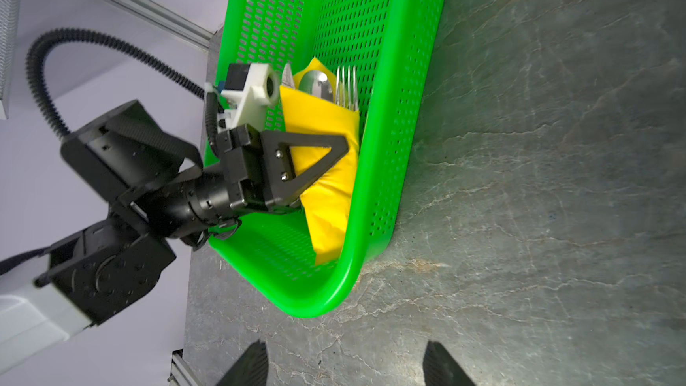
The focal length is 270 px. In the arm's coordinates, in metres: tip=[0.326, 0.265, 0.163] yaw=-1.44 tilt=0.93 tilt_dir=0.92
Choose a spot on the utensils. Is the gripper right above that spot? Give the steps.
Utensils: at (343, 87)
Where the gripper would land: (477, 296)
Gap right in the image ≈ -0.126 m
Gap up in the image ≈ 0.201 m
Image right, in the arm's axes = (cos(yaw), sin(yaw)) = (cos(-1.44), sin(-1.44)) = (0.130, -0.991)
Image up, in the arm's axes = (-sin(yaw), cos(yaw)) = (0.991, 0.130)
Move = gap right * image right + gap up * image up = -0.126 * (0.130, -0.991) + 0.201 * (0.991, 0.130) = (0.183, 0.151) m
Target = tip + move = (0.326, 0.265) + (0.183, 0.151) = (0.509, 0.416) m
Distance to move = sqrt(0.183^2 + 0.151^2) = 0.237 m
Lined up (within 0.02 m)? 0.237 >= 0.02, so no
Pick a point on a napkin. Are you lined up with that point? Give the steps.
Napkin: at (327, 183)
Where the gripper would land: (477, 296)
Gap right in the image ≈ -0.110 m
Gap up in the image ≈ 0.089 m
Image right, in the arm's axes = (cos(yaw), sin(yaw)) = (cos(-1.44), sin(-1.44)) = (0.130, -0.991)
Image up, in the arm's axes = (-sin(yaw), cos(yaw)) = (0.991, 0.130)
Move = gap right * image right + gap up * image up = -0.110 * (0.130, -0.991) + 0.089 * (0.991, 0.130) = (0.074, 0.121) m
Target = tip + move = (0.326, 0.265) + (0.074, 0.121) = (0.400, 0.386) m
Distance to move = sqrt(0.074^2 + 0.121^2) = 0.142 m
Lined up (within 0.02 m)? 0.142 >= 0.02, so no
